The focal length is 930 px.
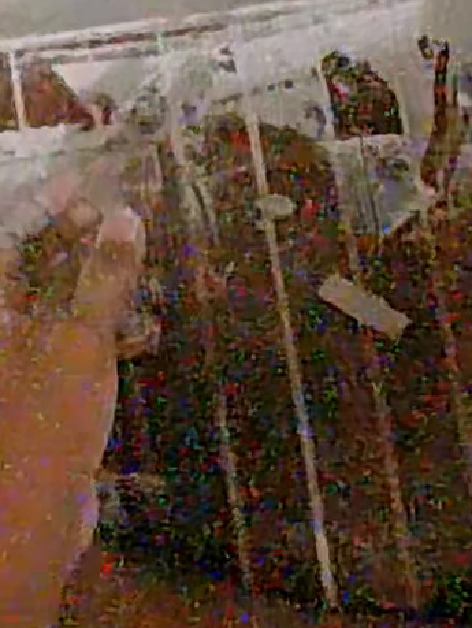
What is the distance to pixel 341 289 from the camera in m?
0.470

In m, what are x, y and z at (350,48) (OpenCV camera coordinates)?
(0.060, -0.138, 0.485)

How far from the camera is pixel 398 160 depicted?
18.87 inches

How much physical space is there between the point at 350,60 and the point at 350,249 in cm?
9.9

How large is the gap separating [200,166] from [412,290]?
12.4cm

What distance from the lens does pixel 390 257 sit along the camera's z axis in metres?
0.473

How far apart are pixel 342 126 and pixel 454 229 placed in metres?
0.078

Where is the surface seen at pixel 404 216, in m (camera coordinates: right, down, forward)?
(0.086, -0.049, 0.476)

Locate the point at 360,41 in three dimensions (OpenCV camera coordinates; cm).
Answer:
(6.5, -14.1, 48.5)

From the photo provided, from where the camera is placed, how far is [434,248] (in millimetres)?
475

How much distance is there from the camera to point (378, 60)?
1.587ft

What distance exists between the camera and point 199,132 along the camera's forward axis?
47.7 centimetres

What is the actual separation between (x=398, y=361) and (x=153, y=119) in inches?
6.87

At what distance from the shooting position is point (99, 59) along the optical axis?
48.1cm

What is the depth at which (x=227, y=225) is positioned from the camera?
471mm

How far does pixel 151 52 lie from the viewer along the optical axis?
48.3 cm

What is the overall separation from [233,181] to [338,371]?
110mm

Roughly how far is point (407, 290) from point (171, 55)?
17.1 cm
